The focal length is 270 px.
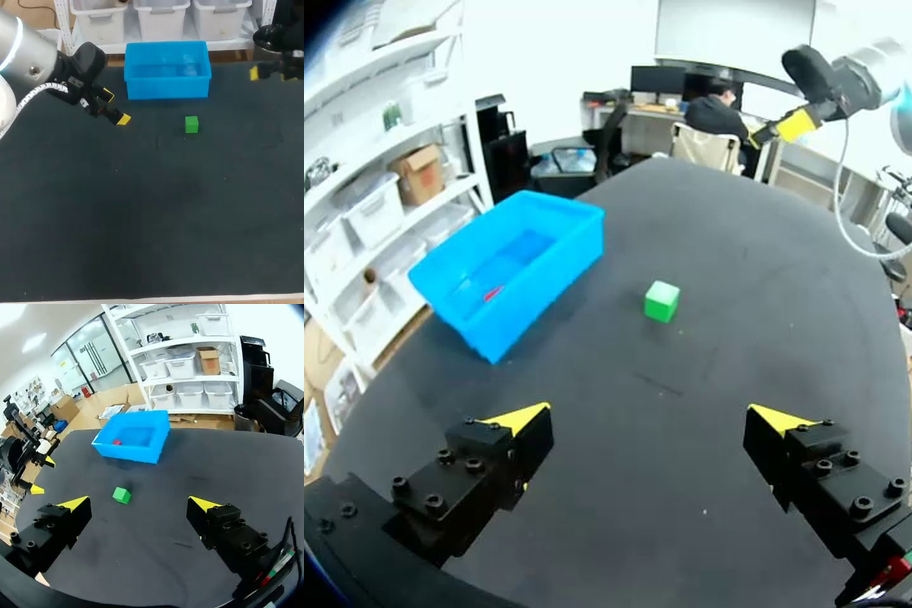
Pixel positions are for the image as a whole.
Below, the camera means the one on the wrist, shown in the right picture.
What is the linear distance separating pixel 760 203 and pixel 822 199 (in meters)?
2.364

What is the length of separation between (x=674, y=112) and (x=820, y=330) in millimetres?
2528

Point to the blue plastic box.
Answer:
(550, 247)

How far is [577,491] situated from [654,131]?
314.3 cm

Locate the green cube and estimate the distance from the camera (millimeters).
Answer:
[660,299], 280 millimeters

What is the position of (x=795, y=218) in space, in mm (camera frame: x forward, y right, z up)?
(479, 422, 203)

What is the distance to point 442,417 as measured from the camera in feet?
0.730

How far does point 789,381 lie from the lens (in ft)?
0.756

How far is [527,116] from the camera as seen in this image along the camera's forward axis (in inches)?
68.07

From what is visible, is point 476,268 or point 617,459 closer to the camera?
point 617,459

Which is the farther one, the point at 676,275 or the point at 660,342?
the point at 676,275

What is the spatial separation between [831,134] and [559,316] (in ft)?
8.976

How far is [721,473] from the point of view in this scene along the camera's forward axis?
0.179 meters

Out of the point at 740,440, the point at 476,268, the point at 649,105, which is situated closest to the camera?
the point at 740,440

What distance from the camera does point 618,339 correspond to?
0.282 metres

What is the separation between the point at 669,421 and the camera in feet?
0.717

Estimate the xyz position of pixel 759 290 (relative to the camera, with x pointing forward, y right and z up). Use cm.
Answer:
(32.5, 20.6, 1.9)

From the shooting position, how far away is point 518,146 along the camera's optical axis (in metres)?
1.430

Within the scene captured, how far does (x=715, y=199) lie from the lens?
0.516 metres
